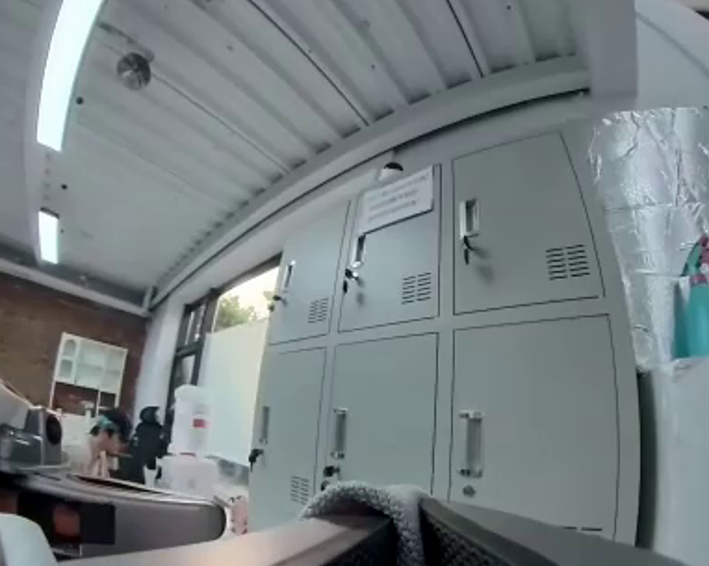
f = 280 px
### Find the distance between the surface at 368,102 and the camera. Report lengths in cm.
168 cm

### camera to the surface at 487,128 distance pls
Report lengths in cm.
137 cm

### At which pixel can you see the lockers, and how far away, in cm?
464,362, 44 cm

